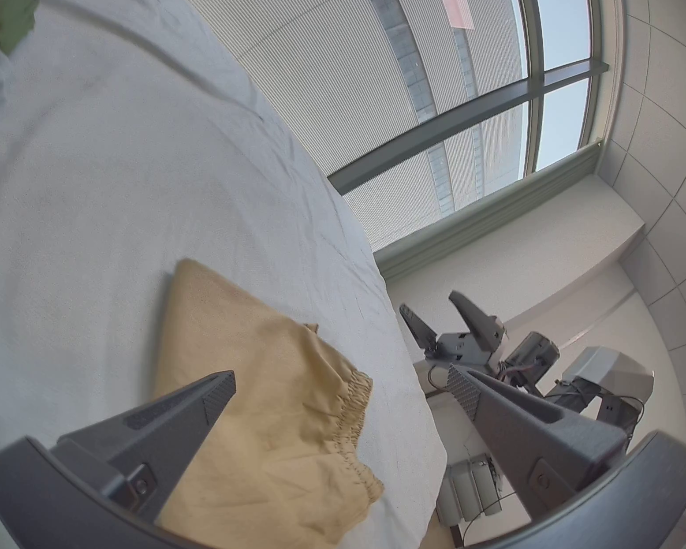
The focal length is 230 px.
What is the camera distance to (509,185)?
1.57 metres

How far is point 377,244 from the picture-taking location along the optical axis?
1.87 m

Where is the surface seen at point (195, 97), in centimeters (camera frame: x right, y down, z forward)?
(-25.6, -30.5, 28.1)

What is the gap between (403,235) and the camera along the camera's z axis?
1858 mm

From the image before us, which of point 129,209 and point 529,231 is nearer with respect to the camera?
point 129,209

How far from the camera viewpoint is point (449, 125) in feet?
3.69

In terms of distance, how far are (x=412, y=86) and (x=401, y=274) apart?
148.8cm

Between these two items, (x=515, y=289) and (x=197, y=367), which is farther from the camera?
(x=515, y=289)

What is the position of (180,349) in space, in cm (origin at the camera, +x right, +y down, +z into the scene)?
(-10.6, 5.1, 12.7)

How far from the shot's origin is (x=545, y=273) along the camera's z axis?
157.9cm

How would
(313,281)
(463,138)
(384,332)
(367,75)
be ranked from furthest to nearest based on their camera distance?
(463,138), (367,75), (384,332), (313,281)

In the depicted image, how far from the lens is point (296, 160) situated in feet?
2.41

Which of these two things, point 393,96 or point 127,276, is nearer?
point 127,276

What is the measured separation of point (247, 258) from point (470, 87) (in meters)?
1.65

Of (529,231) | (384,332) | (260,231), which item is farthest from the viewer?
(529,231)

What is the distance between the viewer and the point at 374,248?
74.04 inches

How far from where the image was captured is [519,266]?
1690 mm

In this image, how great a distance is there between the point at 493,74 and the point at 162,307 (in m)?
1.88

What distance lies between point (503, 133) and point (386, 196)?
3.327 ft

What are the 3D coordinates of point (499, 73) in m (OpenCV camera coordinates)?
(1.028, -1.264, 0.958)

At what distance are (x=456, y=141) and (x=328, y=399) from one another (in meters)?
1.61

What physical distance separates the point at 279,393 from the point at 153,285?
0.15 m

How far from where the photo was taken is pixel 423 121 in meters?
1.19
